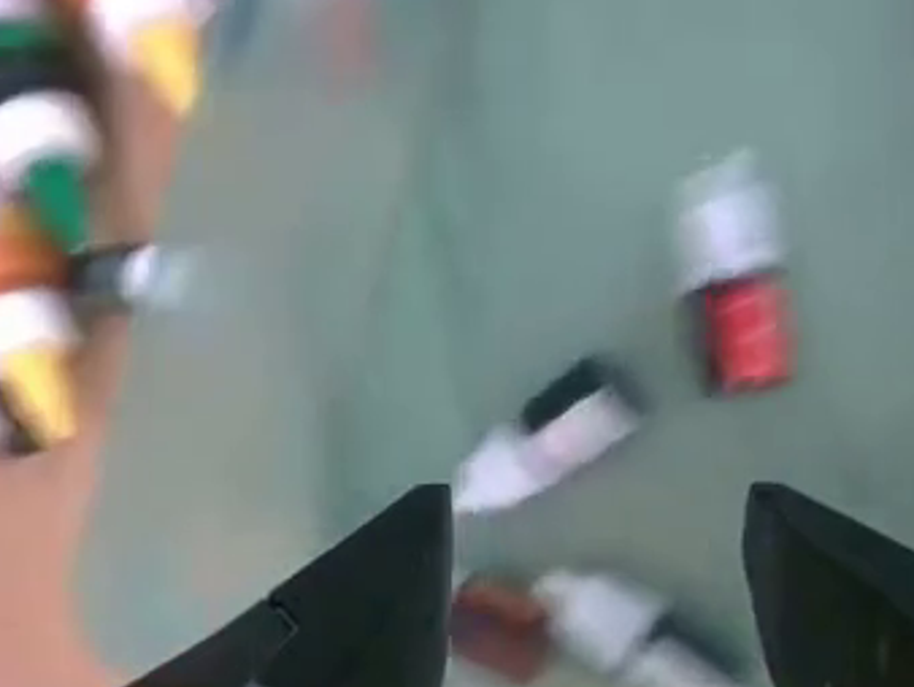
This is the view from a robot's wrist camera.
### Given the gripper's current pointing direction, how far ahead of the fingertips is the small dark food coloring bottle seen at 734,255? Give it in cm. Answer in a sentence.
The along-axis distance from the fingertips to the small dark food coloring bottle seen at 734,255 works out to 9.9cm.

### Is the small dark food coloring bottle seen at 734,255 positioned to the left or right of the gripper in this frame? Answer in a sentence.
Measured against the claw, the small dark food coloring bottle seen at 734,255 lies right.

